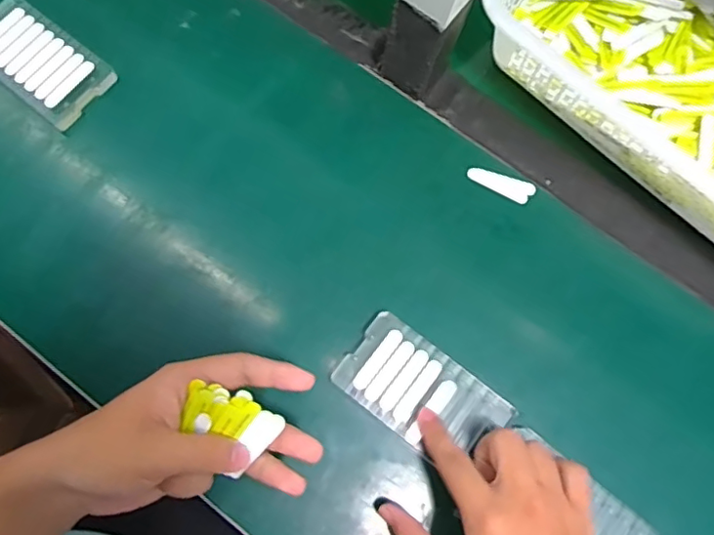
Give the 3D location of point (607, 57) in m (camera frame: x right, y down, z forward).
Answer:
(0.204, -0.172, 0.486)

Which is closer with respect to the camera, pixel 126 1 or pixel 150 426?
pixel 150 426

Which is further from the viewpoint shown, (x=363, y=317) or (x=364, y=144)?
(x=364, y=144)

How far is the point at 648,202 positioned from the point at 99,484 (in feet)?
1.49

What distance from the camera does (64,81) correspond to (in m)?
0.46

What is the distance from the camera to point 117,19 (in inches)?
19.31

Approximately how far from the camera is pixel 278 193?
465mm

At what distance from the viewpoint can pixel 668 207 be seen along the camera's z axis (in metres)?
0.48

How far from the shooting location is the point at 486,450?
1.258 feet

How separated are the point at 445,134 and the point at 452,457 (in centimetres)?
25.8

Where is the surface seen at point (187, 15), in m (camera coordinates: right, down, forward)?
(-0.150, -0.223, 0.498)

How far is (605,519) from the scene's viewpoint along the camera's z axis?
16.03 inches

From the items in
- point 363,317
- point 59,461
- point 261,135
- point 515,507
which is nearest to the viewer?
point 59,461

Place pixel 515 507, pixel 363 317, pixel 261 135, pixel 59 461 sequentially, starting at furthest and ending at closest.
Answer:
pixel 261 135
pixel 363 317
pixel 515 507
pixel 59 461

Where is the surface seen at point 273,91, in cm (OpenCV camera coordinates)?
(-7.3, -15.2, 49.0)

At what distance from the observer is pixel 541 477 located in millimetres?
370

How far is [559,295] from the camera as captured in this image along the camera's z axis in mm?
459

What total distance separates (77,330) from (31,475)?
139 mm

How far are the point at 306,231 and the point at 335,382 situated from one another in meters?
0.12

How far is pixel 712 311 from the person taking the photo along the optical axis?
1.531ft

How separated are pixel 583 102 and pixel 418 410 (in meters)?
0.27

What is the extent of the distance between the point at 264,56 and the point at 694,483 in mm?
477

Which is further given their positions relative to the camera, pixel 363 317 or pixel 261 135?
pixel 261 135
